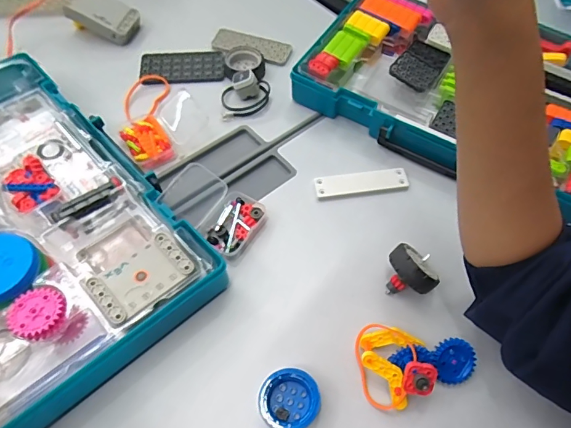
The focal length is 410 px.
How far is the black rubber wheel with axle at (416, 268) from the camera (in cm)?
37.9
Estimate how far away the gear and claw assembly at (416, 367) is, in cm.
34.5
